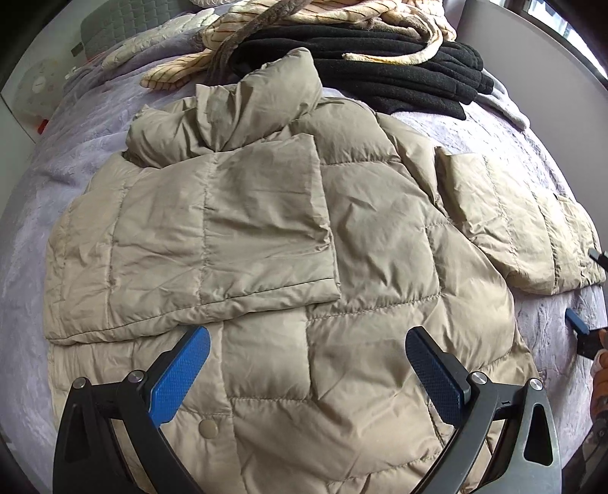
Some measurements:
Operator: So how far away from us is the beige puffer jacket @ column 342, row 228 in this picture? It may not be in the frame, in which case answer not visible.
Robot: In camera coordinates, the beige puffer jacket @ column 342, row 228 has a depth of 0.161 m.
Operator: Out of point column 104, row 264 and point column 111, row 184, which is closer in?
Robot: Checking point column 104, row 264 against point column 111, row 184, the one with less depth is point column 104, row 264.
